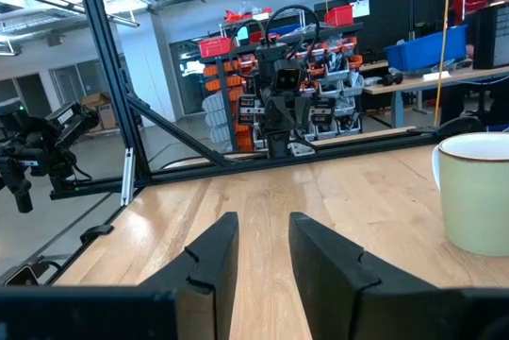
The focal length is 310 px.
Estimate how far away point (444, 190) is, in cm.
35.6
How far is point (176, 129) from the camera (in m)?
0.75
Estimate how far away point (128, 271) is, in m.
0.44
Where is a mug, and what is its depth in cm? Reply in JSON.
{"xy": [487, 192], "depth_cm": 30.7}
